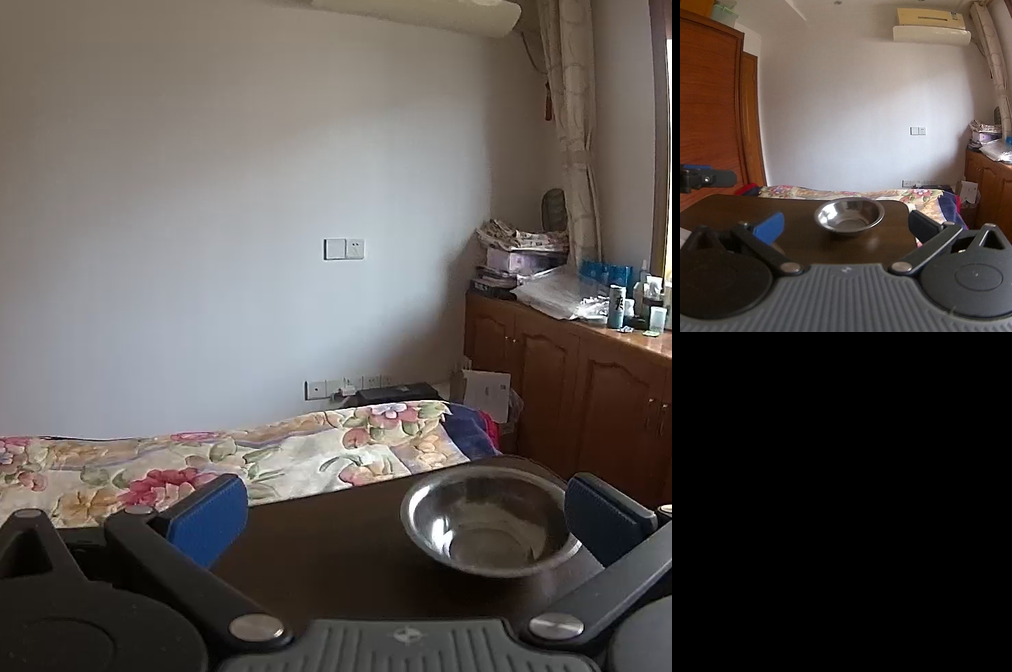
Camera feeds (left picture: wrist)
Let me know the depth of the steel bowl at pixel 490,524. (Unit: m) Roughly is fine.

0.4 m

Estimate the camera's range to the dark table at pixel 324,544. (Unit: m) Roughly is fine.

0.4 m

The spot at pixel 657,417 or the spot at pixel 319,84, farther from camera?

the spot at pixel 319,84

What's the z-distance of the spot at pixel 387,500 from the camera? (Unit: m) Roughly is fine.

0.4 m

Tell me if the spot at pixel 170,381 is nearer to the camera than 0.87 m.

no

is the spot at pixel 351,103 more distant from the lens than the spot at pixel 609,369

yes

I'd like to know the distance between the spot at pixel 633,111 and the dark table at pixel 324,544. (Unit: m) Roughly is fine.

2.0 m

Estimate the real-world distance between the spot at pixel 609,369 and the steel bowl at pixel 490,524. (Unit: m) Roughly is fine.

1.3 m

